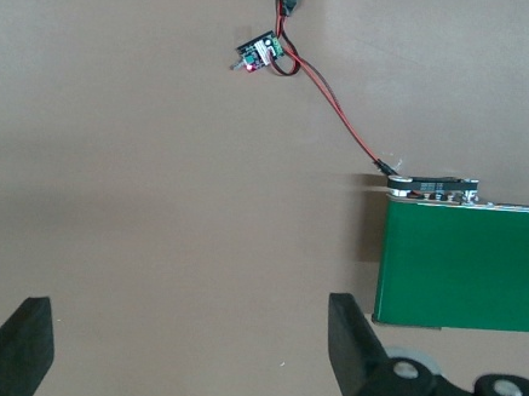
Operator: The gripper needs to line up with the small circuit board @ (263, 50); what side-to-side move does that take? Tell me briefly.
Robot: 0.06m to the right, roughly.
Operator: how far forward must the claw go to be level with the small circuit board @ (263, 50)
Tell me briefly.
Robot: Around 0.43m forward.
Operator: From the gripper's perspective, how far above or below its aim is the small circuit board @ (263, 50)? Tell me briefly.
Robot: About 0.12m up.
